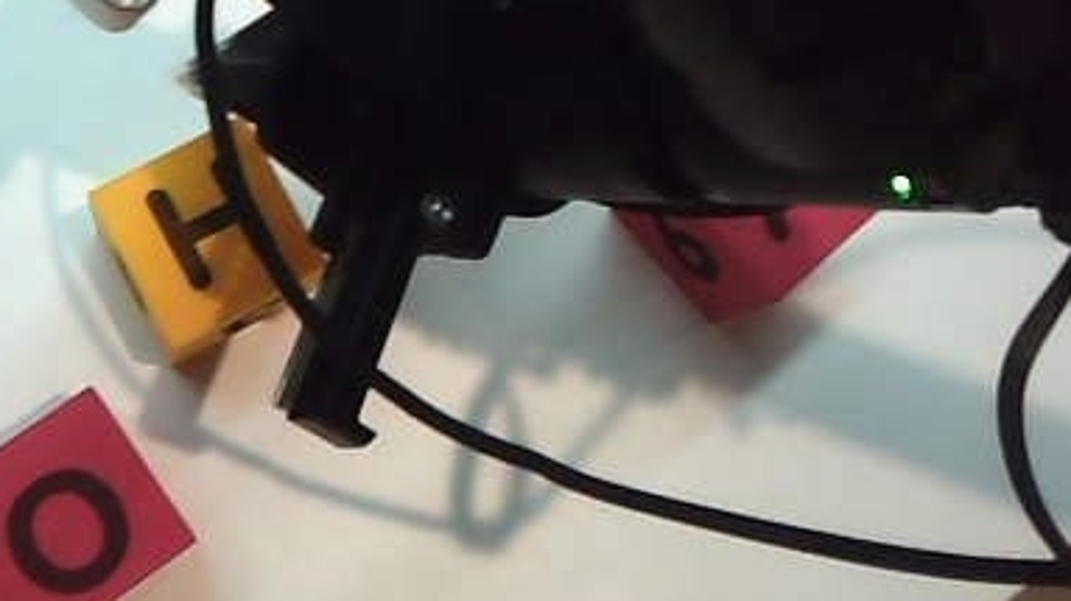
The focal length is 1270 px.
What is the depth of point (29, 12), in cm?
41.6
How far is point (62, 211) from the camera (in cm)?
40.3
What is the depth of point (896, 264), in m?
0.431
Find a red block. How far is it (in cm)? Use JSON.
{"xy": [62, 518], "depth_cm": 33.6}
